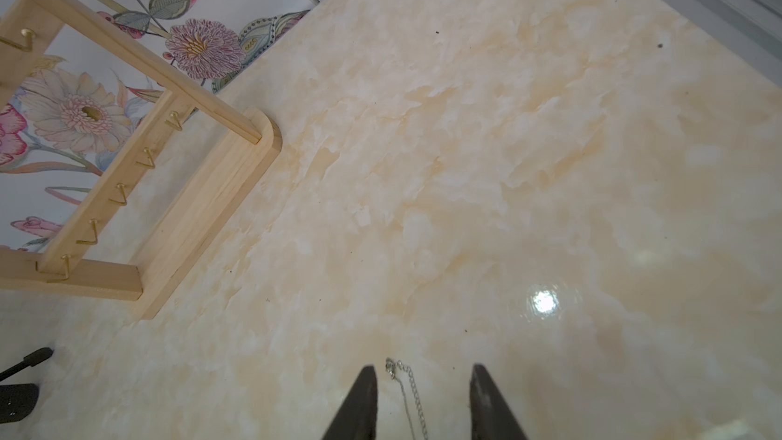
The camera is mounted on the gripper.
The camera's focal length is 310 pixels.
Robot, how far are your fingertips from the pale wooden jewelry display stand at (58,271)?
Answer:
38.6 centimeters
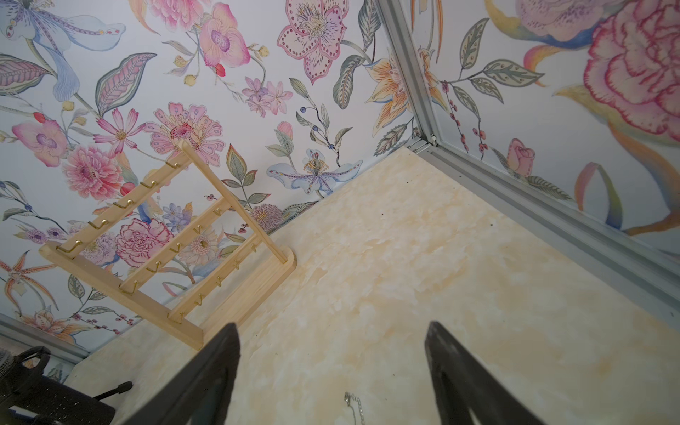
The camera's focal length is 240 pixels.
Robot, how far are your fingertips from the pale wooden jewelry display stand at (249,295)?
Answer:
43.1 centimeters
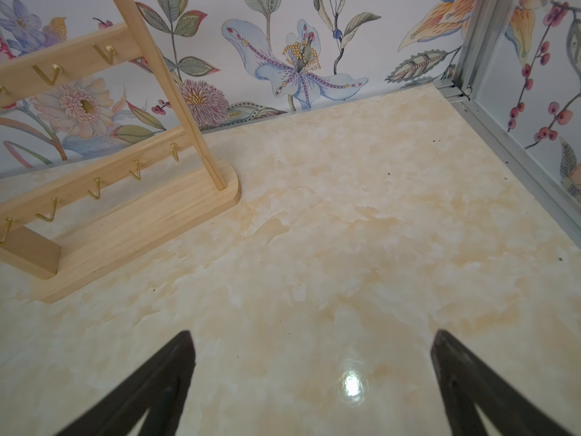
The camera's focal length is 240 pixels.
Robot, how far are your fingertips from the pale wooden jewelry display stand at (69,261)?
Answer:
33.9 centimeters
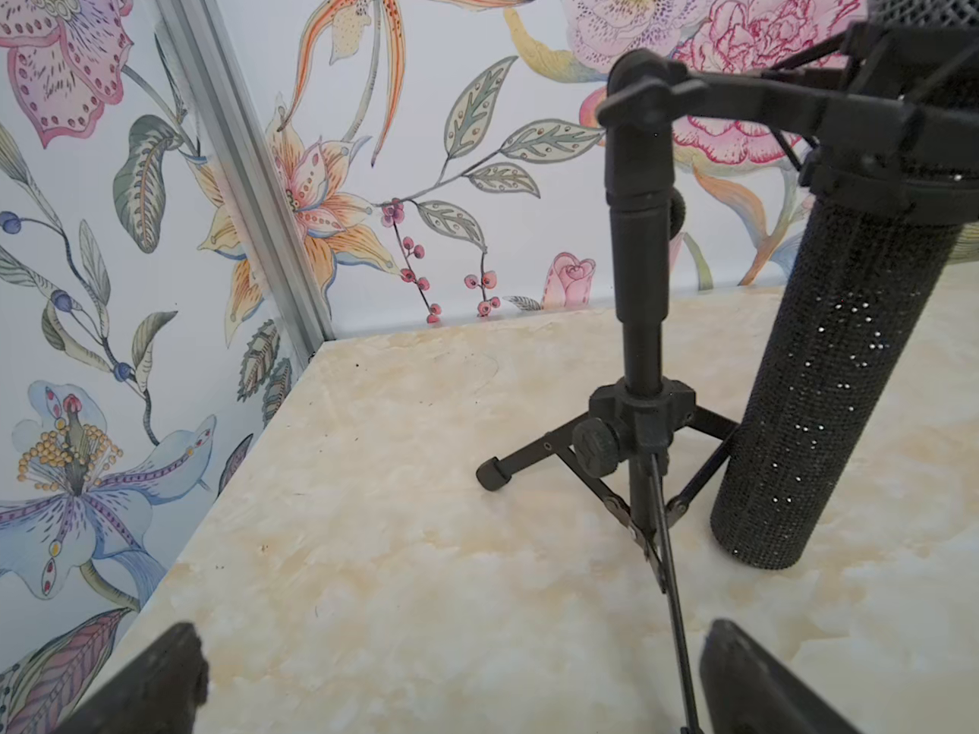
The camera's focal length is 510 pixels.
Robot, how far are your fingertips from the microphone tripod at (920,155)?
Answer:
14.2 centimeters
